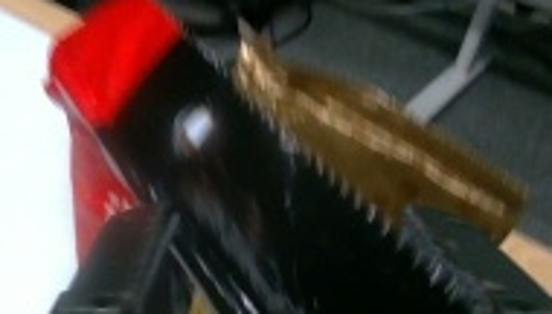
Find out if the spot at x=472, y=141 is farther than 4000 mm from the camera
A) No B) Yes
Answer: A) No
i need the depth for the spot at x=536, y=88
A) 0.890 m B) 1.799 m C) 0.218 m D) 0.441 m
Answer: B) 1.799 m
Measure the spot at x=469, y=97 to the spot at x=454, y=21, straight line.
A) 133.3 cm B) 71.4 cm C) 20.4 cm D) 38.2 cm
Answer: D) 38.2 cm
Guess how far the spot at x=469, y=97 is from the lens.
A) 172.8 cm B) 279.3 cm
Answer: A) 172.8 cm
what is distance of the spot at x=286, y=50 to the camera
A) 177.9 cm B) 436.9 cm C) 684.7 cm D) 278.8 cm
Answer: A) 177.9 cm
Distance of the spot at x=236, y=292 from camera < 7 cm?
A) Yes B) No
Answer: B) No
